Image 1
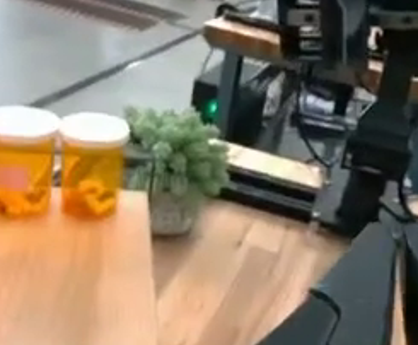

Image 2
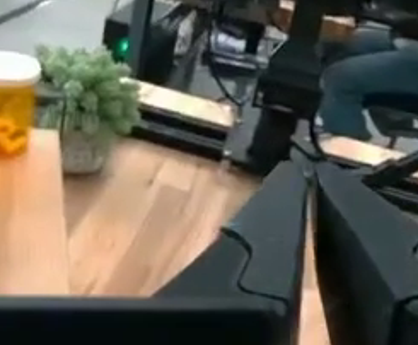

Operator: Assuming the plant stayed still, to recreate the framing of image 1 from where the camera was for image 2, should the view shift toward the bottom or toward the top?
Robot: Toward the top.
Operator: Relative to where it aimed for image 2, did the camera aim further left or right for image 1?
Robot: Left.
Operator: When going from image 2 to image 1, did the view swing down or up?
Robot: Up.
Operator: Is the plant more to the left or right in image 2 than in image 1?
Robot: Left.
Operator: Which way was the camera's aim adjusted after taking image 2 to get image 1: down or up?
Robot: Up.
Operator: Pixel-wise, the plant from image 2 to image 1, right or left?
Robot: Right.
